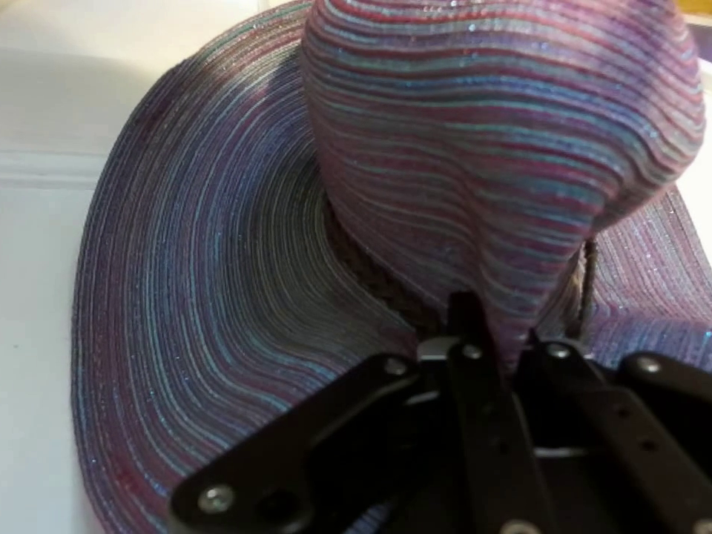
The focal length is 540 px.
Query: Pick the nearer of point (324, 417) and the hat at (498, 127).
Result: Point (324, 417).
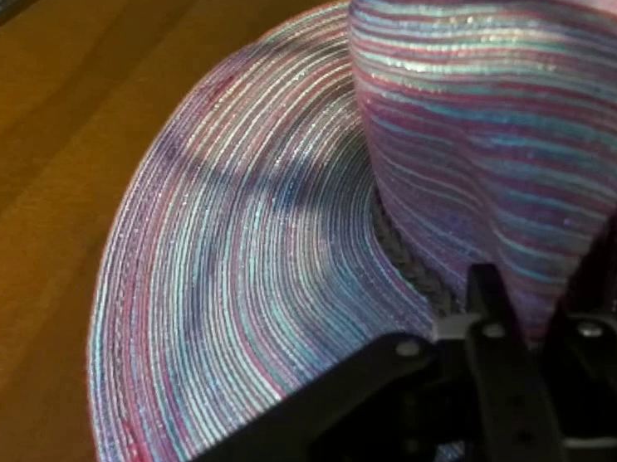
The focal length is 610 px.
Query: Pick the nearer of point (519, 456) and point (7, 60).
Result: Point (519, 456).
